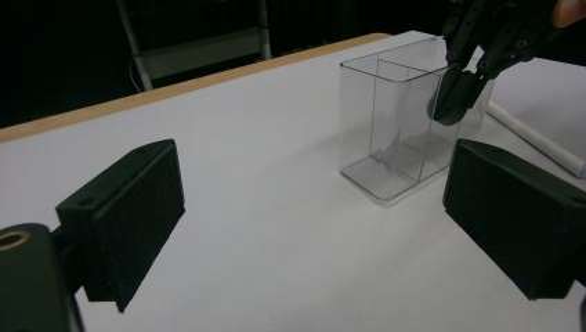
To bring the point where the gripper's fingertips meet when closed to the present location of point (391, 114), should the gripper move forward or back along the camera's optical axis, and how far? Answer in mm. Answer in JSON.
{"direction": "forward", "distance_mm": 93}

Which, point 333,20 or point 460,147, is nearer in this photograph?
point 460,147

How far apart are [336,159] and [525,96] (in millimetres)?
295

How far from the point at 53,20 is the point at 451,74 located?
195.6cm

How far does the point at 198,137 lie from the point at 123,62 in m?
1.694

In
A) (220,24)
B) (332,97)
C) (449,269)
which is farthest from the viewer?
(220,24)

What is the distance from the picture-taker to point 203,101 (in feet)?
1.405

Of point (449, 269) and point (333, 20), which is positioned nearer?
point (449, 269)

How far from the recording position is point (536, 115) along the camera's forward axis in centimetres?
35.7

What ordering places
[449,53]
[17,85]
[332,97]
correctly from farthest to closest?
[17,85] > [332,97] > [449,53]

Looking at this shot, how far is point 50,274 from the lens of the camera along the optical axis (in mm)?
49

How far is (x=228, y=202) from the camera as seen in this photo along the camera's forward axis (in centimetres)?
26.6

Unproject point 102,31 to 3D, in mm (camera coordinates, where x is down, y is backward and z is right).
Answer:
(-723, -1592, -1018)

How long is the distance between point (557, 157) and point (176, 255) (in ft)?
1.133

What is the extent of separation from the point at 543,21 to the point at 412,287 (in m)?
0.187

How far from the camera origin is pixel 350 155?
0.262m

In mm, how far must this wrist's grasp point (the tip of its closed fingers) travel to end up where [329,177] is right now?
177

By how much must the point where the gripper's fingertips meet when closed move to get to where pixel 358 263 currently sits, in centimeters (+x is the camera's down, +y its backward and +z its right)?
(6.6, -9.9, 3.6)

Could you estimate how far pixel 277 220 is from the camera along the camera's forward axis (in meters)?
0.246

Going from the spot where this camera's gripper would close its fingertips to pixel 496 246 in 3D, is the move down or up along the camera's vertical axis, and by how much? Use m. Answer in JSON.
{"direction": "down", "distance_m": 0.019}

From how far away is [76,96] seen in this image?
172.3 cm

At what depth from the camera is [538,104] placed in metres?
0.378

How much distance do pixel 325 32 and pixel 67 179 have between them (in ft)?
8.930

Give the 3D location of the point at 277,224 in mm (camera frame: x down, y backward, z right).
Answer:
(47, -243, -13)

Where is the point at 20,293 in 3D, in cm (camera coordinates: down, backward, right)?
(1.9, -4.5, -4.1)

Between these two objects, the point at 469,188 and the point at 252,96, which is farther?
the point at 252,96

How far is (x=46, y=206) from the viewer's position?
271 mm
